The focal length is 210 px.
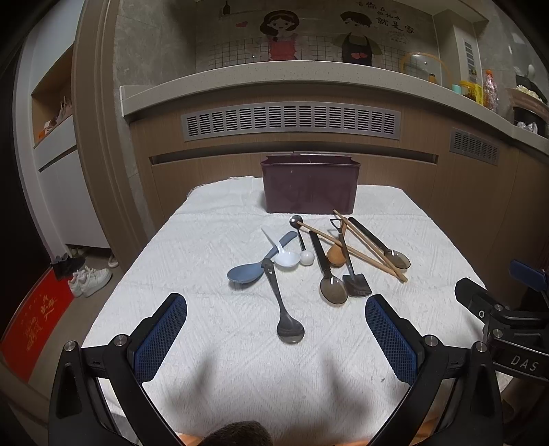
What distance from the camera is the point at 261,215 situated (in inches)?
16.34

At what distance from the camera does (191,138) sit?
1.658 feet

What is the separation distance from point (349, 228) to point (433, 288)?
184 mm

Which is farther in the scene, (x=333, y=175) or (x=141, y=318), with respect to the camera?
(x=333, y=175)

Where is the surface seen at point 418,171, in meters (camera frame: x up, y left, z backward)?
(0.172, -0.413, -0.487)

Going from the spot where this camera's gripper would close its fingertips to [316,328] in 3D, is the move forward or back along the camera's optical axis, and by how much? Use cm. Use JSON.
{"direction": "forward", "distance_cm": 7.2}

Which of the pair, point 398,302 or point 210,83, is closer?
point 398,302

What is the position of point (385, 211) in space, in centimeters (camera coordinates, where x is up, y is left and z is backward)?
(4.3, -23.5, -40.7)

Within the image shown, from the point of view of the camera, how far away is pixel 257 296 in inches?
9.57

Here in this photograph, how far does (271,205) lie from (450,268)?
34.7 centimetres

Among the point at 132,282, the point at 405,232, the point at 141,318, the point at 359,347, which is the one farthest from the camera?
the point at 405,232

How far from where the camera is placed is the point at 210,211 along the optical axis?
43.7cm

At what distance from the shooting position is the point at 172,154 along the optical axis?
542 mm

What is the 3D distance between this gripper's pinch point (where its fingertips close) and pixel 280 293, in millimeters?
124

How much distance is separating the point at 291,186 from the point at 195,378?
0.33 m

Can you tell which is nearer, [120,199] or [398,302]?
[398,302]

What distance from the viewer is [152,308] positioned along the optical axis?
0.22 meters

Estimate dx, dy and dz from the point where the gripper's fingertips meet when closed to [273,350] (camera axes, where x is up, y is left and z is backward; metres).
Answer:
(-0.081, 0.001, -0.053)

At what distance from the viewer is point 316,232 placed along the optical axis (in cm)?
33.7

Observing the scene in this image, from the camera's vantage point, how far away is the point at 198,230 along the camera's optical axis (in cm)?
37.9

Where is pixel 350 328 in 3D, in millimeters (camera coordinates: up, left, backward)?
(-103, -80, -197)

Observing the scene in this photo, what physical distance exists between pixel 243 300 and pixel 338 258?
0.467ft

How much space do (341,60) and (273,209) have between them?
92.6cm

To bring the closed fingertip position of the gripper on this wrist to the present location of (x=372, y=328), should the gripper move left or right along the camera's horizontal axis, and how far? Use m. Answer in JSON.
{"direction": "right", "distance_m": 0.052}

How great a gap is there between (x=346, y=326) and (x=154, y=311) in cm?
22.9

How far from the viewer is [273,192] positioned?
0.39 m

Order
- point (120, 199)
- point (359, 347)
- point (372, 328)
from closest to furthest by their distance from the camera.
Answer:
1. point (372, 328)
2. point (359, 347)
3. point (120, 199)
